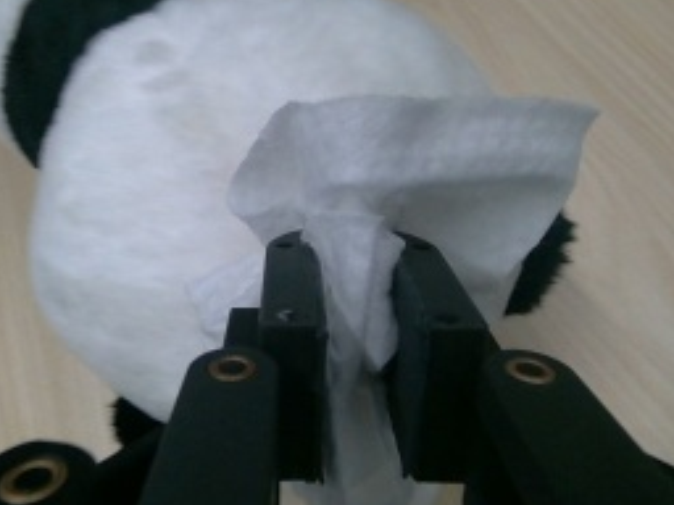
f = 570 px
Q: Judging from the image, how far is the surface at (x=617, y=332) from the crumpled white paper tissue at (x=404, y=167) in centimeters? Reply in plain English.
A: Straight-line distance, the surface at (x=617, y=332) to the crumpled white paper tissue at (x=404, y=167): 13.7 centimeters.
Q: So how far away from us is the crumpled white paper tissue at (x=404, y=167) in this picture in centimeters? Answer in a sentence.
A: The camera sees the crumpled white paper tissue at (x=404, y=167) at a depth of 9.9 centimeters.
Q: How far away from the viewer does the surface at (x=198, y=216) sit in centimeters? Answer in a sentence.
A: The surface at (x=198, y=216) lies at roughly 11.4 centimeters from the camera.
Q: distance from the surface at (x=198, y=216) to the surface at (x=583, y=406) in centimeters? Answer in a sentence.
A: The distance separating the surface at (x=198, y=216) and the surface at (x=583, y=406) is roughly 7.7 centimeters.
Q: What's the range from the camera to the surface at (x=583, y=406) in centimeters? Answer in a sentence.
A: The surface at (x=583, y=406) lies at roughly 6.5 centimeters from the camera.
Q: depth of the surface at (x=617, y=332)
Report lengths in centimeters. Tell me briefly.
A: The depth at the surface at (x=617, y=332) is 20.1 centimeters.
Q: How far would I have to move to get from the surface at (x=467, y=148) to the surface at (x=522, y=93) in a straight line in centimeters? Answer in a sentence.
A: The segment joining the surface at (x=467, y=148) and the surface at (x=522, y=93) has a length of 16.2 centimeters.
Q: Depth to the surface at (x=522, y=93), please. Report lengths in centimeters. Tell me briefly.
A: The surface at (x=522, y=93) sits 24.9 centimeters from the camera.
